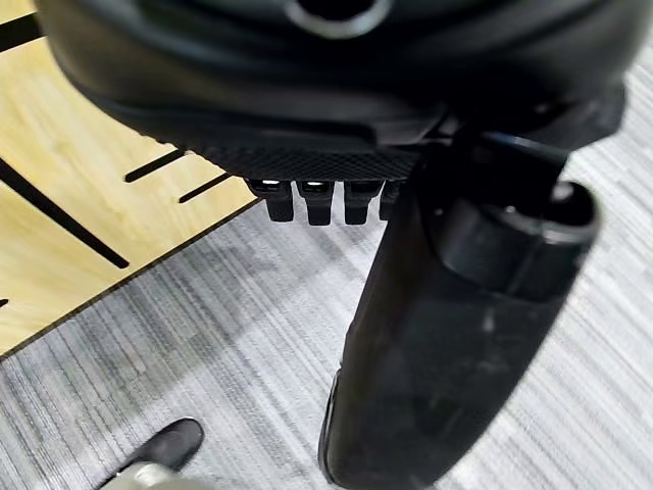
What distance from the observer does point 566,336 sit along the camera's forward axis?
73.6 cm

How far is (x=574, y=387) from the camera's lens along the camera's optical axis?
0.696 m

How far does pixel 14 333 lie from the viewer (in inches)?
17.58

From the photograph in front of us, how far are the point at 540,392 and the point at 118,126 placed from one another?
86.9cm

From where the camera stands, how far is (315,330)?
2.086ft

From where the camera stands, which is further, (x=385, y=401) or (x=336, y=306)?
(x=336, y=306)

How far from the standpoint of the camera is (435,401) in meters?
0.065

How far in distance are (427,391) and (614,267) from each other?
1024mm

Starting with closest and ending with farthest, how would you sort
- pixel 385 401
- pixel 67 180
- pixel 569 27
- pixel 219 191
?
pixel 569 27, pixel 385 401, pixel 67 180, pixel 219 191

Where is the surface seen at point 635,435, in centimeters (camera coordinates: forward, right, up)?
(67.4, 64.1, -38.9)

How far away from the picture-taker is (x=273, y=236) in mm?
696

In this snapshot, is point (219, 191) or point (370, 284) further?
point (219, 191)

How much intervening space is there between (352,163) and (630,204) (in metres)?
1.164

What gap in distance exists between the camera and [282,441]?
0.557 metres

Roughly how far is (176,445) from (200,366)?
0.127m

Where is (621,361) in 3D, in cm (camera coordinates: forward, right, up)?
(73.2, 65.7, -24.4)

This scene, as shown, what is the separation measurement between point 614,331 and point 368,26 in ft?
3.263

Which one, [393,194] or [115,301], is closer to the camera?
[393,194]

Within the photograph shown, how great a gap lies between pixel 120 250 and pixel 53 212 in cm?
13.6

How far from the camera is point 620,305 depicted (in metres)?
0.783

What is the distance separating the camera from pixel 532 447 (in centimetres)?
63.7

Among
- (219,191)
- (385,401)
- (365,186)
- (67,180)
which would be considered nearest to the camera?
(385,401)

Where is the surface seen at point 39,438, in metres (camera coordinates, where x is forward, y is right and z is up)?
(0.505, -0.514, -0.302)
